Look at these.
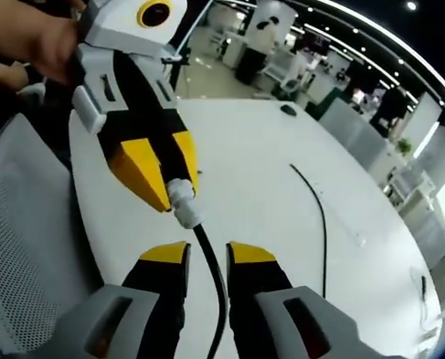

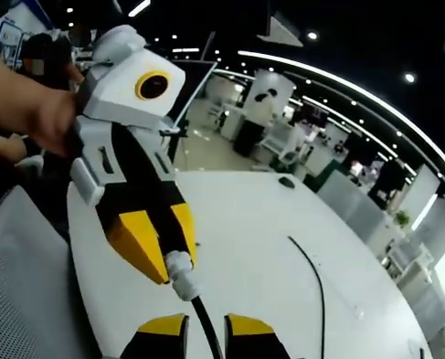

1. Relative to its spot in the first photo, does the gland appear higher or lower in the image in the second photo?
Lower
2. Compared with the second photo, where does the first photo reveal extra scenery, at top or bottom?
Bottom
